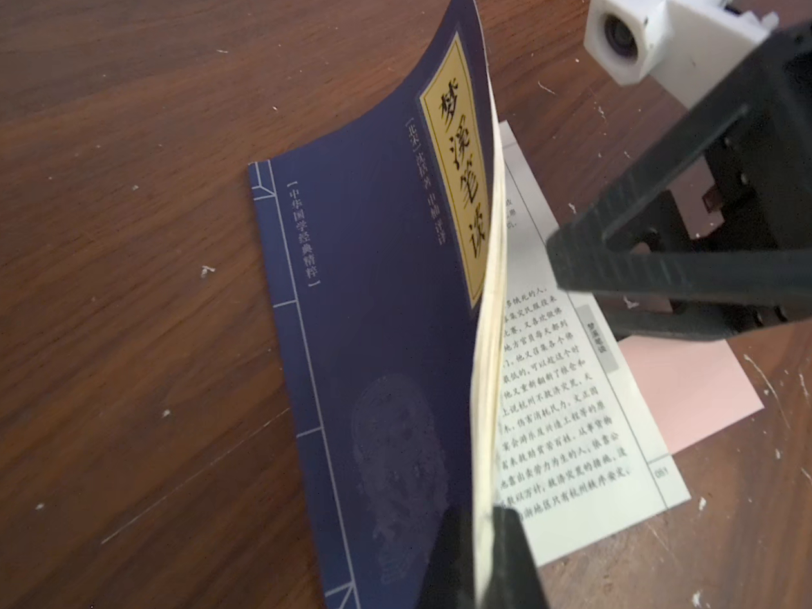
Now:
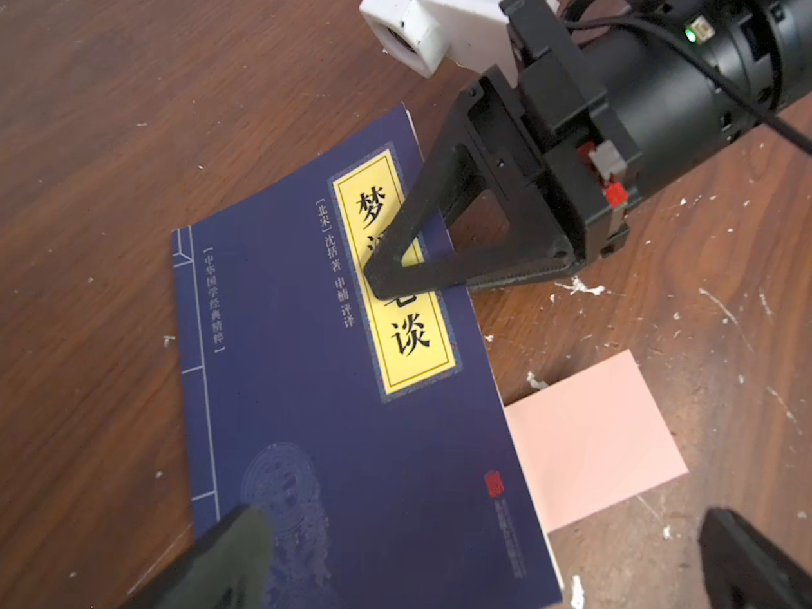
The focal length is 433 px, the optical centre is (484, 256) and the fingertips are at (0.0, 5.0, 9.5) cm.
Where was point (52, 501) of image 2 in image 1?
[36, 415]
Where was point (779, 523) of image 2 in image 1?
out of view
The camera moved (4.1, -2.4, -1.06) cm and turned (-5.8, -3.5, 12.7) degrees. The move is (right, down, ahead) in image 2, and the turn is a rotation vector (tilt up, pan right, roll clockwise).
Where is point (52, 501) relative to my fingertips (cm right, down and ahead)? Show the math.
In image 1: (36, 415)
Lens distortion: small
Without the rotation = (36, 415) rotated by (5.8, 3.5, -12.7) degrees = (139, 442)
Shift in x = 139 - 52 = 87 px
Pixels from centre = 139 - 484 = -345 px
Depth = (focal length × move right - pixels from centre × move ahead) / shift = (433 × 4.1 - (-345) × (-1.06)) / 87 = (1775.3 - 365.7) / 87 = 1409.6 / 87 = 16.2 cm
Right of the camera ≈ -16.3 cm
Down from the camera ≈ 8.6 cm
Offset = (right, down, depth) - fingertips = (-16.3, 8.6, 16.2) - (0.0, 5.0, 9.5) = (-16.3, 3.6, 6.7) cm
Is that point where the fingertips would close? no
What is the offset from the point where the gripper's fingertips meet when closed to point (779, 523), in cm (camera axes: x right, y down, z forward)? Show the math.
In image 1: out of view, so can't triangulate
Depth by eye ≈ 19.9 cm
Right of the camera ≈ 13.6 cm
Down from the camera ≈ 11.5 cm
Offset = (right, down, depth) - fingertips = (13.6, 11.5, 19.9) - (0.0, 5.0, 9.5) = (13.6, 6.5, 10.4) cm
Is that point where the fingertips would close? no
